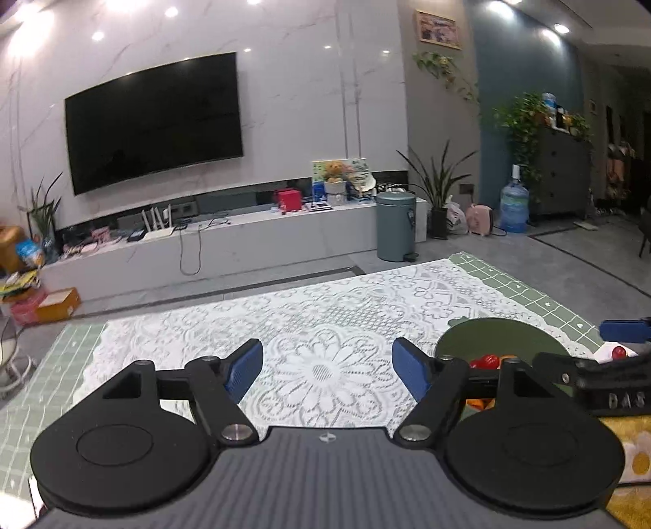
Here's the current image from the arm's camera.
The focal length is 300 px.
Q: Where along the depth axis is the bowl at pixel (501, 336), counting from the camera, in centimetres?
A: around 38.9 centimetres
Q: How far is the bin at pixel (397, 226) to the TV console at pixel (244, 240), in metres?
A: around 0.916 metres
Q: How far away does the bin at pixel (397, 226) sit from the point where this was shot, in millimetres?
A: around 1772 millimetres
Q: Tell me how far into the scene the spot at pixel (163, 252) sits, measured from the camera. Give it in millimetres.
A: around 1640 millimetres
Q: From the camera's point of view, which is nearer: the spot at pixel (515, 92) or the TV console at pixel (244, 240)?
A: the TV console at pixel (244, 240)
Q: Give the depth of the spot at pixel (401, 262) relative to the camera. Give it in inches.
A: around 73.4 inches
